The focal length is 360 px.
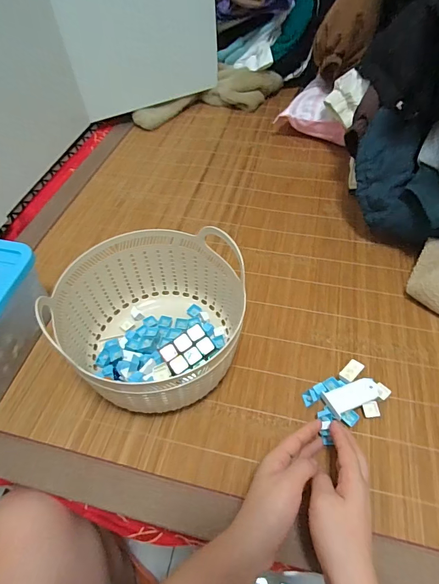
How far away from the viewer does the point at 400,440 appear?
42.8 centimetres

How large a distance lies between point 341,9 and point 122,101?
0.549 m

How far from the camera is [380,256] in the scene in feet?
2.058

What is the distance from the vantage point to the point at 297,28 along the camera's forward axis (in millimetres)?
930

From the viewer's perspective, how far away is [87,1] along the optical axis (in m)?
0.775

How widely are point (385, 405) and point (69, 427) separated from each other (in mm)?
406

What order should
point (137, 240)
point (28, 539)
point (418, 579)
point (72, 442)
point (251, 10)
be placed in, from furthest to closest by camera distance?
point (251, 10), point (137, 240), point (72, 442), point (28, 539), point (418, 579)

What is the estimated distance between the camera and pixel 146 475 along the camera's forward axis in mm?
420

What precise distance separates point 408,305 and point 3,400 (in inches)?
23.92

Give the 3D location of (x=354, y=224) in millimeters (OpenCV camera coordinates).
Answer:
(257, -129, 685)

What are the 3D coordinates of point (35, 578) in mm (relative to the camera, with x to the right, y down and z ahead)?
(-196, 306, 383)

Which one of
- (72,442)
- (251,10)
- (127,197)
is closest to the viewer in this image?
(72,442)

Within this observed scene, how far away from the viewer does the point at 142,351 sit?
498mm

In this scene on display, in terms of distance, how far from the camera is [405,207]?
567 mm

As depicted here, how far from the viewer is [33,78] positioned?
28.54 inches

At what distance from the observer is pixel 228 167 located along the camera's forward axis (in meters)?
0.819

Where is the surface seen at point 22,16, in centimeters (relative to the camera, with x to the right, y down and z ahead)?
(-37.4, -52.3, 68.0)

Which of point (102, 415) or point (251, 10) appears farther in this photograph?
point (251, 10)

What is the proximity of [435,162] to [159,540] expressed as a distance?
0.641 m

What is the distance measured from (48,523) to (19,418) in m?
0.137

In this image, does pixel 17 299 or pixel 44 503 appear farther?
pixel 17 299

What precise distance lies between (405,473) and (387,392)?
0.092 metres
